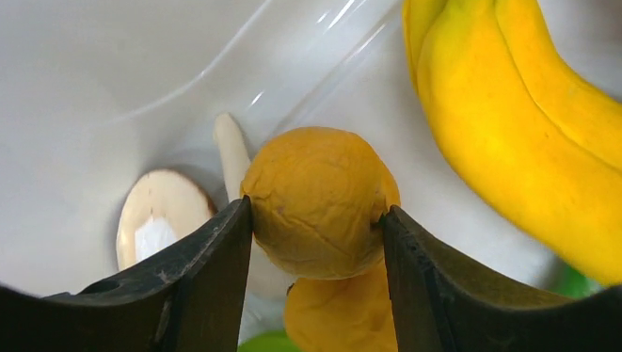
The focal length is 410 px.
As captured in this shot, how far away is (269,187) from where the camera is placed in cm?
14.0

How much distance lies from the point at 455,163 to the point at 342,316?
0.074m

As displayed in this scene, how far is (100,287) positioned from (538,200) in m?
0.139

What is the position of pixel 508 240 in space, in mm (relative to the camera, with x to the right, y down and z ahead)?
(97, 31, 197)

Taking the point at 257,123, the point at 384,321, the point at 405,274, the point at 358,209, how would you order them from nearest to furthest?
the point at 405,274 < the point at 358,209 < the point at 384,321 < the point at 257,123

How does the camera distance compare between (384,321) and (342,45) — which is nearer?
(384,321)

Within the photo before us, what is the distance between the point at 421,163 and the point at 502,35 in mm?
76

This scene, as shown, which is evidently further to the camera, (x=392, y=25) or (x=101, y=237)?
(x=101, y=237)

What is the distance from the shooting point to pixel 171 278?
0.081 metres

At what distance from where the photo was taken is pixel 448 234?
204 mm

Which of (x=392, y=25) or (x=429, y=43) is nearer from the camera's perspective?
(x=429, y=43)

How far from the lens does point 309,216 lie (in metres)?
0.133

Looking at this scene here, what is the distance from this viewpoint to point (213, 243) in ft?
0.338

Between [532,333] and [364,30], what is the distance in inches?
7.25

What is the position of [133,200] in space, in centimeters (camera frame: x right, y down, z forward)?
(-9.4, 1.3, 21.8)

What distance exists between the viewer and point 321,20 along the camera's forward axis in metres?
0.209

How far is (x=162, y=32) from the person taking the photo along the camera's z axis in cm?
21.5

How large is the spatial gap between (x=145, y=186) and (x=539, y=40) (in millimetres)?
196

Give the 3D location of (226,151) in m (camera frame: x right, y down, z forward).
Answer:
(-0.043, -0.013, 0.208)

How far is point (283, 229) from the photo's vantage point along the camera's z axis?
13.6 centimetres

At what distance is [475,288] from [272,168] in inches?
3.34

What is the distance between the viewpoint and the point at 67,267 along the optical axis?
0.751ft

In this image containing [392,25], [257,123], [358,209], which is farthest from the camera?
[257,123]
